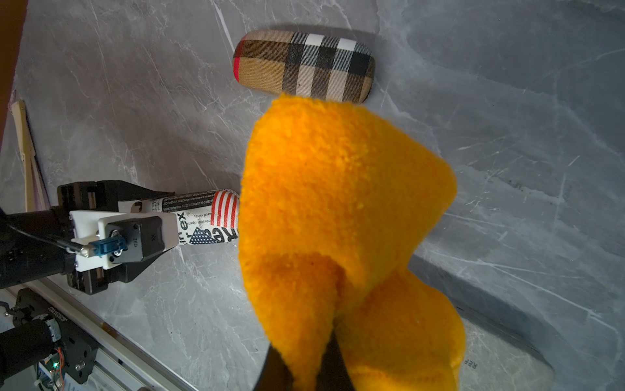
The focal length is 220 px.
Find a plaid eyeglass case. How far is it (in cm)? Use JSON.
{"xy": [322, 67], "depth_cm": 21.7}
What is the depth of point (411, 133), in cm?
23.1
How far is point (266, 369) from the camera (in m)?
0.057
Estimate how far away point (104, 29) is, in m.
0.351
